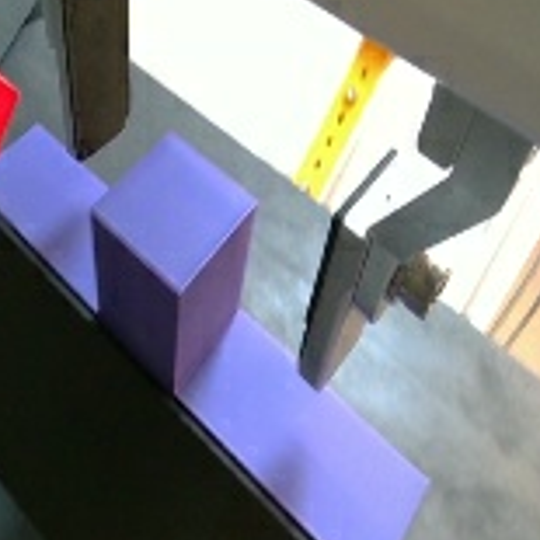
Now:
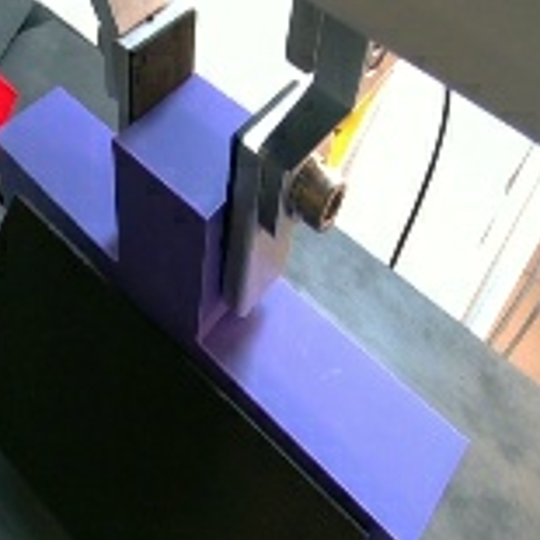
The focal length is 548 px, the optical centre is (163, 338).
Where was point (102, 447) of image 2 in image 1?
[78, 464]
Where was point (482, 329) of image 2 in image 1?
[485, 317]
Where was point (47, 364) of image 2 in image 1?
[28, 385]
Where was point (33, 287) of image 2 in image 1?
[15, 312]
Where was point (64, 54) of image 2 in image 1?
hidden
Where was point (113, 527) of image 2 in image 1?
[88, 538]
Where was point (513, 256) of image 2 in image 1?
[518, 243]
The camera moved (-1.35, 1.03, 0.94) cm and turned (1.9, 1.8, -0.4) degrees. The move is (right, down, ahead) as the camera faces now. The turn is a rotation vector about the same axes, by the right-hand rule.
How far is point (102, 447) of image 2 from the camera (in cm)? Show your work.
In image 1: (78, 464)
Lens distortion: small, but non-square pixels can throw off triangulation
Estimated depth ≈ 14.7 cm
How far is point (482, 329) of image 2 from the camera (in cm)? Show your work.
In image 1: (485, 317)
Lens distortion: small
With the camera's turn undone = (485, 317) rotated by (-1.9, -1.8, 0.4) degrees = (462, 338)
Parallax in x = 462 − 482 = -20 px
Pixels from centre = 462 − 163 = 299 px
Depth = (focal length × move right − pixels from centre × move ahead) / parallax = (548 × (-1.35) − 299 × 0.94) / (-20) = (-739.8 − 281.06) / (-20) = -1020.86 / (-20) = 51.0 cm
